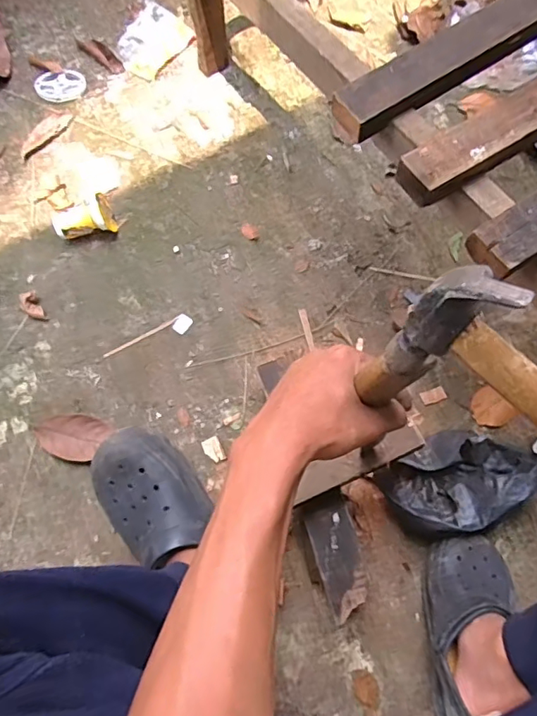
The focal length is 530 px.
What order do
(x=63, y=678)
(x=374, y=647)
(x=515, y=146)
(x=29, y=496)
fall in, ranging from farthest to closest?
(x=29, y=496) → (x=374, y=647) → (x=515, y=146) → (x=63, y=678)

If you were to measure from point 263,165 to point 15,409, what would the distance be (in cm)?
61.7

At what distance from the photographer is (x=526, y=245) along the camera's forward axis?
0.567 metres

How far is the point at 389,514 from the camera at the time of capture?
798 mm

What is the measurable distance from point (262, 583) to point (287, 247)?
2.373 feet

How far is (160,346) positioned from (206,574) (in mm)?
630

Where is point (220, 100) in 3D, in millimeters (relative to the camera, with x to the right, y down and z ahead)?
(-97, -519, 1066)

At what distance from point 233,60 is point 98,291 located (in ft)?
1.862

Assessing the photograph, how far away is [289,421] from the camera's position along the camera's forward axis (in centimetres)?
36.1

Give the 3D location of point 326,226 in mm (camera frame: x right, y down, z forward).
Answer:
(105, -238, 957)

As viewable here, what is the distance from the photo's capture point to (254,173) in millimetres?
995

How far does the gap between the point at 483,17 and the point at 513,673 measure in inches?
30.87

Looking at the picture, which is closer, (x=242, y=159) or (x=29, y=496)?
(x=29, y=496)

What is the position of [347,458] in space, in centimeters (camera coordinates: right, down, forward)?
(9.9, 12.7, 66.9)

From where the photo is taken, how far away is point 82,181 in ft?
3.266

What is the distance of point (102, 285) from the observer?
927 mm

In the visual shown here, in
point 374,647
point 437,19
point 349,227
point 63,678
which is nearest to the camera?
point 63,678

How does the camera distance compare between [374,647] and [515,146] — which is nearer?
[515,146]

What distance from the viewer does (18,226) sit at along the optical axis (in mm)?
971

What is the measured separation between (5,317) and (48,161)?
12.70 inches

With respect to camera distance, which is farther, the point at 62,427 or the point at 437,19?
the point at 437,19

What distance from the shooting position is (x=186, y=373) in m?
0.880

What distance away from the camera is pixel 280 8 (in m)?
0.760
